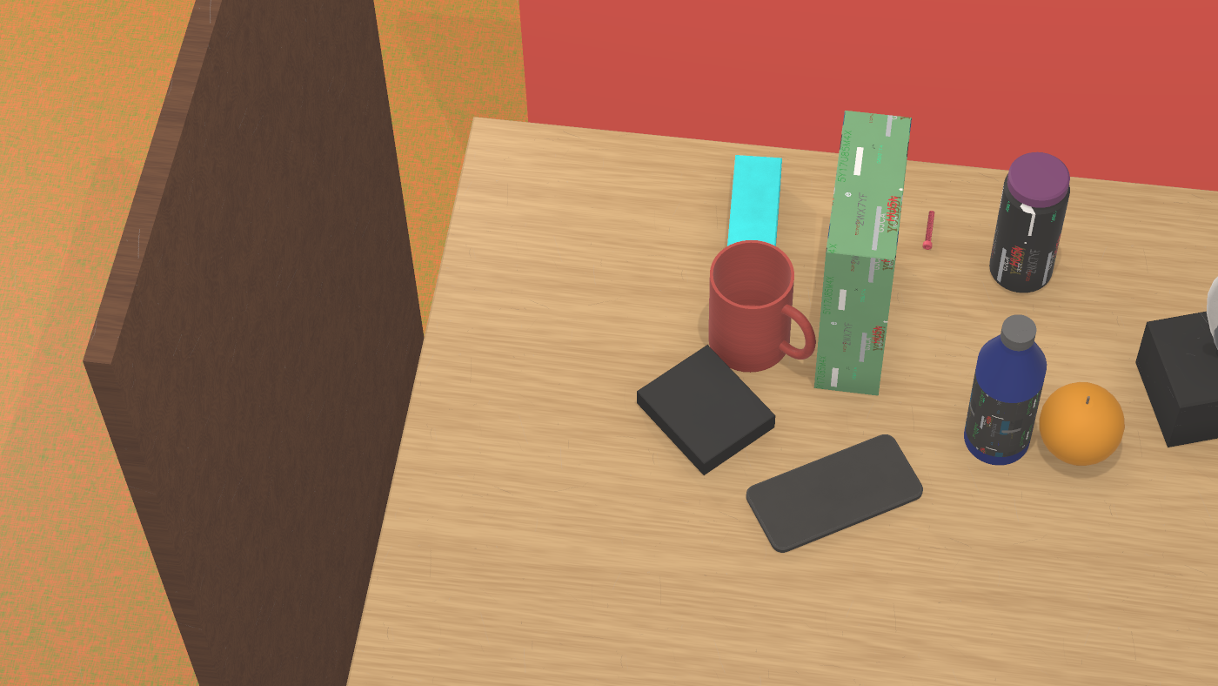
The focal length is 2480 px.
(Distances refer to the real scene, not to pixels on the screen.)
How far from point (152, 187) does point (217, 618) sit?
1.475 ft

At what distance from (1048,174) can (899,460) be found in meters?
0.299

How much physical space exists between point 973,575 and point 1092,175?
0.860 metres

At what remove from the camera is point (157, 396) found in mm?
1830

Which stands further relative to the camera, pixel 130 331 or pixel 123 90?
pixel 123 90

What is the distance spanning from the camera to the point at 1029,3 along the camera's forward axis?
2727 millimetres

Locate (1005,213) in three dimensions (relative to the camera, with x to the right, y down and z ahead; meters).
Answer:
(0.372, -0.121, 2.332)

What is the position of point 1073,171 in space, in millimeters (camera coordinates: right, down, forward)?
(553, -205, 2957)

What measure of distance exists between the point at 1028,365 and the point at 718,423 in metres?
0.300

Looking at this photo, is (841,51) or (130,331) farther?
(841,51)

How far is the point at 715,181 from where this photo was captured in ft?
8.198

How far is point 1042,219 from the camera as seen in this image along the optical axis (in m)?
2.309

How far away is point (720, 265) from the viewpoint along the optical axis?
2332 millimetres

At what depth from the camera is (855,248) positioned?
2.177 metres

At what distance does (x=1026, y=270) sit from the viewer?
7.796 feet

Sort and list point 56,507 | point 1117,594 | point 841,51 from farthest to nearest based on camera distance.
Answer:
point 56,507 → point 841,51 → point 1117,594

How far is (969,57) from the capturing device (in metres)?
2.817
